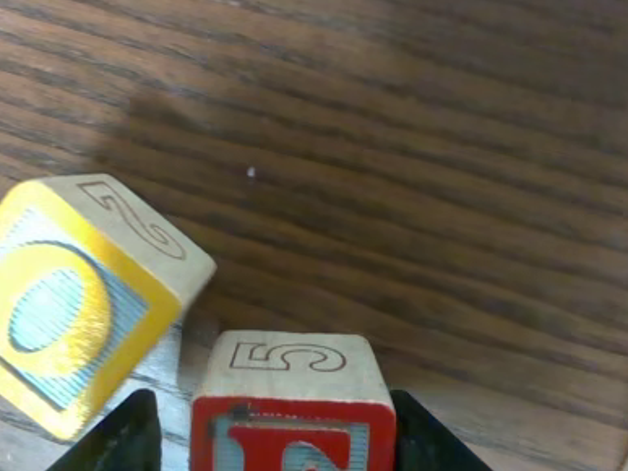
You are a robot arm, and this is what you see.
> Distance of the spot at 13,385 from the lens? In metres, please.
0.074 m
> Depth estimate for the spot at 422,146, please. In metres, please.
0.101 m
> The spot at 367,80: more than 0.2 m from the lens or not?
No
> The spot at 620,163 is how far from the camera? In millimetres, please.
103 mm
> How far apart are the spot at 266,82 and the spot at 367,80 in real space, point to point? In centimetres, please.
1.9 cm
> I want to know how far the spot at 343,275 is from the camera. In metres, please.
0.104 m
